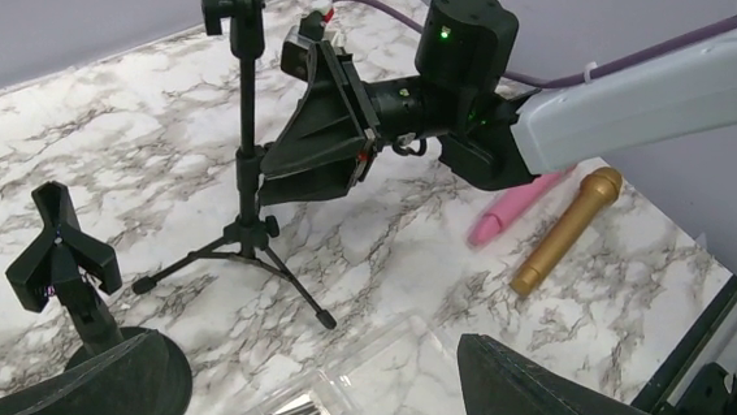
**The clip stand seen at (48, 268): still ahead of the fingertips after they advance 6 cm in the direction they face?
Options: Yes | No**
Yes

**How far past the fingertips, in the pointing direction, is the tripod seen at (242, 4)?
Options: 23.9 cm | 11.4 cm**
23.9 cm

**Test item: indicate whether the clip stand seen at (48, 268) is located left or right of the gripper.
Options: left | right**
left

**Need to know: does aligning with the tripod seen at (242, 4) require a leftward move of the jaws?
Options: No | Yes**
Yes

